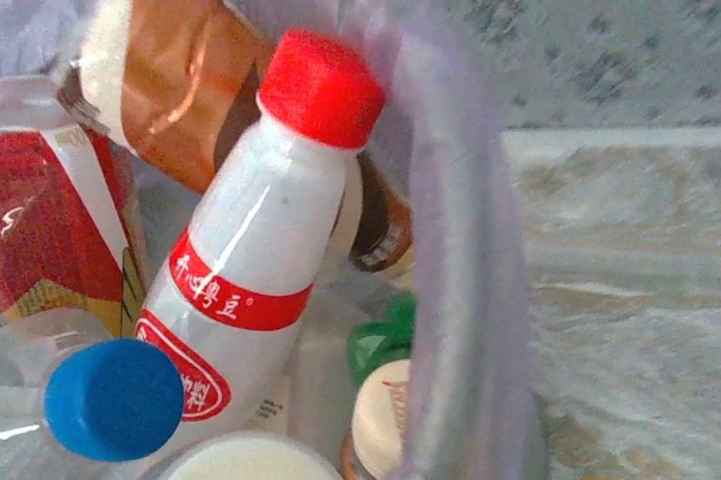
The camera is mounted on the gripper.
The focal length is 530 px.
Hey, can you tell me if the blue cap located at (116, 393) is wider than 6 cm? no
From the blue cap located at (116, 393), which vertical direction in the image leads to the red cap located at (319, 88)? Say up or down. up
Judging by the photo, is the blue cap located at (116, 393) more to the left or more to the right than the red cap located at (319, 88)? left
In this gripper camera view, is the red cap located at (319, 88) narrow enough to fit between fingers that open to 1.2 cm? no
